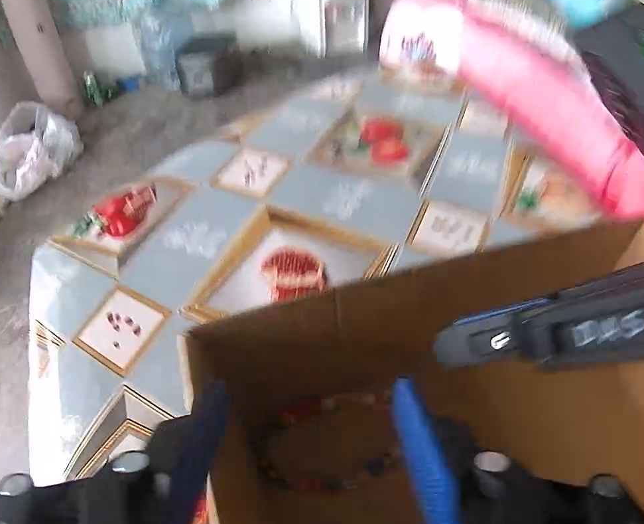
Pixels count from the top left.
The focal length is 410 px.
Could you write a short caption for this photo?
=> A gripper with blue-tipped fingers reaches over an open cardboard box beside a table with a fruit-patterned cover.
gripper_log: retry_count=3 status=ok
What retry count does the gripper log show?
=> The gripper log shows a retry count of 3.
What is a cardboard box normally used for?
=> Storing or shipping things
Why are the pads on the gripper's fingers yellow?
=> They're blue, not yellow.
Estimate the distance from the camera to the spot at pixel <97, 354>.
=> 0.290 m
